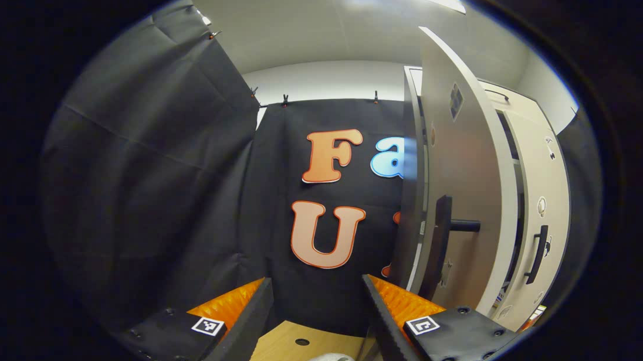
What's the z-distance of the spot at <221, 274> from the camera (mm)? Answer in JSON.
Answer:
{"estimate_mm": 658}
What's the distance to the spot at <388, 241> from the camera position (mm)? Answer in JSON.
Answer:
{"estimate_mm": 732}
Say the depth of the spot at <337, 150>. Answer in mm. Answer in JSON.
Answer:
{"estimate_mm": 937}
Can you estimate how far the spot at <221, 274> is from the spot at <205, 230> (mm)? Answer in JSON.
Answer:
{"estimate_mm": 254}
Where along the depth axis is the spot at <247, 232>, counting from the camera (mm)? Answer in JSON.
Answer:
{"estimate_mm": 823}
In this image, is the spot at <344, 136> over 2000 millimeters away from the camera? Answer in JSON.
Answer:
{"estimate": false}
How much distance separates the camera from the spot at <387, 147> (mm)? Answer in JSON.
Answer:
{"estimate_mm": 865}
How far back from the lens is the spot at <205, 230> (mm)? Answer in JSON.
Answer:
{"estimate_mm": 637}
